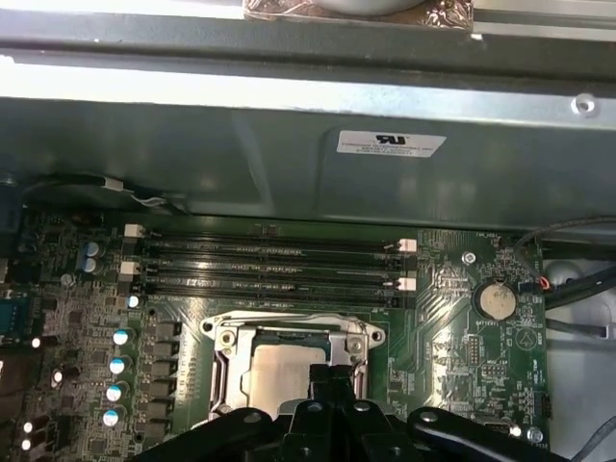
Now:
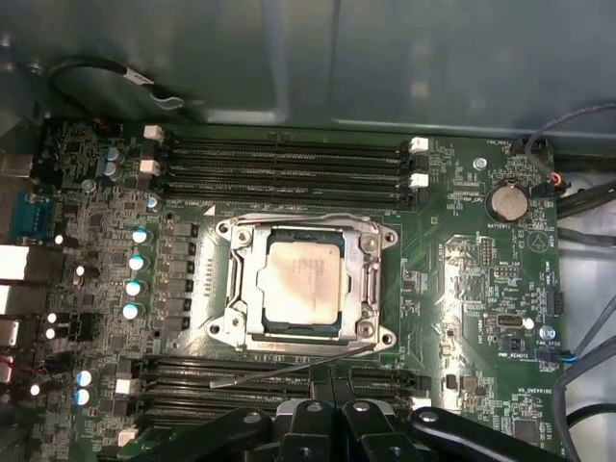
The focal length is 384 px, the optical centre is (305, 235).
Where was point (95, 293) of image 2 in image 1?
[75, 394]
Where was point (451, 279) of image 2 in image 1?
[439, 379]
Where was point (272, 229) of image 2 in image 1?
[258, 329]
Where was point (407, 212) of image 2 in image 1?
[395, 308]
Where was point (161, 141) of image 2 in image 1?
[142, 237]
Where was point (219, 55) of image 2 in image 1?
[200, 175]
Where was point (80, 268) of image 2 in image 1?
[58, 373]
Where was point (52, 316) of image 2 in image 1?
[28, 425]
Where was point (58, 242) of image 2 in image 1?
[35, 345]
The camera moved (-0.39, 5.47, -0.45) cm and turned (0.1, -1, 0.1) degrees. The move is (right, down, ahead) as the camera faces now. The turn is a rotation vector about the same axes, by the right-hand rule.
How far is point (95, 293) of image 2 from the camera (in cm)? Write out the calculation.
In image 1: (75, 394)
Lens distortion: small
Without the rotation = (75, 394) rotated by (-0.1, 1, -0.1) degrees = (84, 394)
Shift in y = 394 − 293 = 101 px
Pixels from centre = 394 − 235 = 159 px
Depth = (focal length × move down − pixels from centre × move ahead) ÷ shift = (384 × 5.47 − 159 × (-0.45)) ÷ 101 = (2100.48 − (-71.55)) ÷ 101 = 2172.03 ÷ 101 = 21.5 cm
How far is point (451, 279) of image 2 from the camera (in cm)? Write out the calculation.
In image 1: (439, 379)
Lens distortion: small
Without the rotation = (439, 379) rotated by (-0.1, 1, -0.1) degrees = (447, 380)
Shift in y = 380 − 279 = 101 px
Pixels from centre = 380 − 235 = 145 px
Depth = (focal length × move down − pixels from centre × move ahead) ÷ shift = (384 × 5.47 − 145 × (-0.45)) ÷ 101 = (2100.48 − (-65.25)) ÷ 101 = 2165.73 ÷ 101 = 21.4 cm
